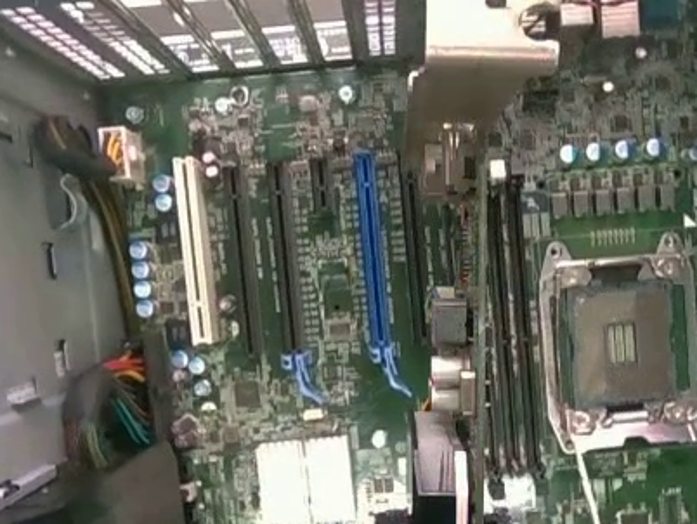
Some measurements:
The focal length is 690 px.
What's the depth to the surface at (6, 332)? 24.5 centimetres.
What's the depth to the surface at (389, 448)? 32.6 centimetres.
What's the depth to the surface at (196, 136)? 33.7 centimetres.
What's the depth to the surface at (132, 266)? 33.7 centimetres.
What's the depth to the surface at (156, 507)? 28.4 centimetres.
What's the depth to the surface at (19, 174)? 26.7 centimetres.
